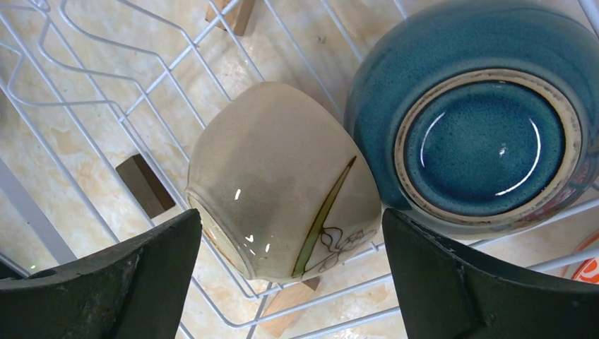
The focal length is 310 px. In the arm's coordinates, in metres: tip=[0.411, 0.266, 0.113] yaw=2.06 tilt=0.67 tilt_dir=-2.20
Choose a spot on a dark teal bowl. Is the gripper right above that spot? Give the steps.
Dark teal bowl: at (470, 109)
Spot straight below the gripper: (291, 213)
Offset right in the picture ≈ 0.070 m
Offset up in the picture ≈ 0.053 m
Picture right, in the arm's axes = (cos(yaw), sin(yaw)) = (cos(2.06), sin(2.06)) = (-0.470, 0.883)
Picture up, in the arm's axes = (-sin(yaw), cos(yaw)) = (-0.883, -0.470)
Move = offset right * picture right + offset up * picture up = 0.070 * (-0.470, 0.883) + 0.053 * (-0.883, -0.470) = (-0.080, 0.037) m
Goal = tip + move = (0.411, 0.266) + (-0.080, 0.037) = (0.331, 0.303) m
Length of the move = sqrt((-0.080)^2 + 0.037^2) = 0.088 m
Lined up (within 0.02 m)? 0.088 >= 0.02, so no
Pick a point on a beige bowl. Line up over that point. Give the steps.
Beige bowl: at (281, 192)
Spot straight below the gripper: (291, 213)
Offset right in the picture ≈ 0.003 m
Offset up in the picture ≈ 0.019 m
Picture right, in the arm's axes = (cos(yaw), sin(yaw)) = (cos(2.06), sin(2.06)) = (-0.470, 0.883)
Picture up, in the arm's axes = (-sin(yaw), cos(yaw)) = (-0.883, -0.470)
Move = offset right * picture right + offset up * picture up = 0.003 * (-0.470, 0.883) + 0.019 * (-0.883, -0.470) = (-0.018, -0.006) m
Goal = tip + move = (0.411, 0.266) + (-0.018, -0.006) = (0.393, 0.260) m
Length of the move = sqrt((-0.018)^2 + (-0.006)^2) = 0.019 m
Lined up already (within 0.02 m)? 0.019 < 0.02, so yes
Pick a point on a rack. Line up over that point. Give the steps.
Rack: at (34, 49)
Spot straight below the gripper: (291, 213)
Offset right in the picture ≈ -0.300 m
Offset up in the picture ≈ 0.093 m
Picture right, in the arm's axes = (cos(yaw), sin(yaw)) = (cos(2.06), sin(2.06)) = (-0.470, 0.883)
Picture up, in the arm's axes = (-sin(yaw), cos(yaw)) = (-0.883, -0.470)
Move = offset right * picture right + offset up * picture up = -0.300 * (-0.470, 0.883) + 0.093 * (-0.883, -0.470) = (0.059, -0.309) m
Goal = tip + move = (0.411, 0.266) + (0.059, -0.309) = (0.470, -0.043) m
Length of the move = sqrt(0.059^2 + (-0.309)^2) = 0.315 m
Lined up already (within 0.02 m)? 0.315 >= 0.02, so no
